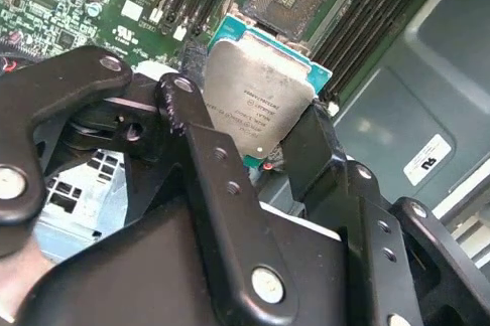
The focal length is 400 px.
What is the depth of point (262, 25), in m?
0.300
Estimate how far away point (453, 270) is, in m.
0.097
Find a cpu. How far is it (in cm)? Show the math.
Pixel: (259, 100)
Endpoints: (206, 67), (296, 122)
Size in the image = sqrt((296 - 206)^2 + (122 - 67)^2) = 105 px
Physical size ≈ 4.0 cm
Depth = focal length * physical size / size in the image = 400 * 4.0 / 105 = 15.2 cm
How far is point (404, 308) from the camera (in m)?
0.073
